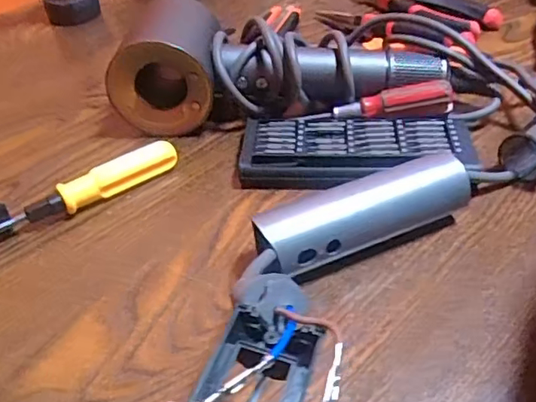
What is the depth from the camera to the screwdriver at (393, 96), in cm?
40.2
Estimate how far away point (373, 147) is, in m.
0.377
